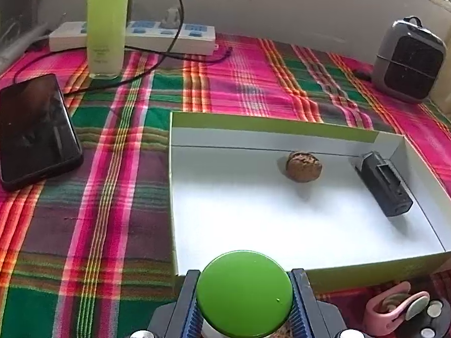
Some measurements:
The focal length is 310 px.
Q: The black phone stays put while the white power strip is moved to it. Is that move closer to the camera or farther from the camera?
A: Closer
Q: Is the walnut a place that the domed green lid reaches by moving closer to the camera or farther from the camera?
A: Farther
Q: Which way along the image's horizontal axis does the tall green bottle need to go to meet the domed green lid? Reply with left or right.
A: Right
Q: right or left: where does the open shallow box at [422, 203] have to go to get to the black phone?
A: Left
Q: From the viewpoint of the camera, is the walnut to the right or left of the white power strip?
A: Right
Q: Which way does the domed green lid have to go in the picture to reach the open shallow box at [422, 203]? Up or down?
A: Up
